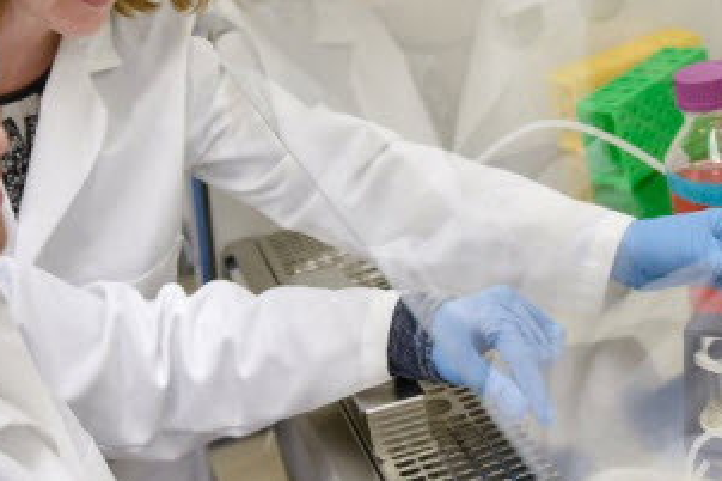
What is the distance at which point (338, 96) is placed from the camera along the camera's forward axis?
1.29m

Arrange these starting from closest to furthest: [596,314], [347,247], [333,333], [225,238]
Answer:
[596,314], [333,333], [347,247], [225,238]

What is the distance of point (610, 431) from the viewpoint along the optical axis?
0.89 meters

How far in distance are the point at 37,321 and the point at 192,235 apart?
3.21 ft

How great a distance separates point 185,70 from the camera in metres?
1.53

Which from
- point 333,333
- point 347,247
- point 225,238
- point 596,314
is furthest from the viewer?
point 225,238

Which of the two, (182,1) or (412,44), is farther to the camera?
(182,1)

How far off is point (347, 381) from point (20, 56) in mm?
606

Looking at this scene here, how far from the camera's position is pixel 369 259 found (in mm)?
1388

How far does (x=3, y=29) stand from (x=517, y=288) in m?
0.75

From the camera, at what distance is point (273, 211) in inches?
60.6

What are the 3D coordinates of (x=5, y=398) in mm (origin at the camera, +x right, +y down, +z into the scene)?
(-308, 137, 1061)

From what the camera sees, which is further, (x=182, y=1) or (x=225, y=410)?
(x=182, y=1)

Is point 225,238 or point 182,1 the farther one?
point 225,238

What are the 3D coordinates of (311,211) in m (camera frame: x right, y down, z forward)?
(-0.06, -0.04, 1.49)

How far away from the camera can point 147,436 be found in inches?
50.3

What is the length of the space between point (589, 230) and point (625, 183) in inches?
3.7

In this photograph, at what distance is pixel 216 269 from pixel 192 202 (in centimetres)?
12

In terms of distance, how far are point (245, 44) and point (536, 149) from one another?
480 mm

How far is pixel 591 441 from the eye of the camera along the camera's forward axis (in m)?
0.90

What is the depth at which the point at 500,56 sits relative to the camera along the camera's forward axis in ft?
3.98

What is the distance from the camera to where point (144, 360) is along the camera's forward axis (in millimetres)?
1262

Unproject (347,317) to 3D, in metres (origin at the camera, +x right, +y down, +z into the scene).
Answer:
(-0.01, 0.08, 1.24)
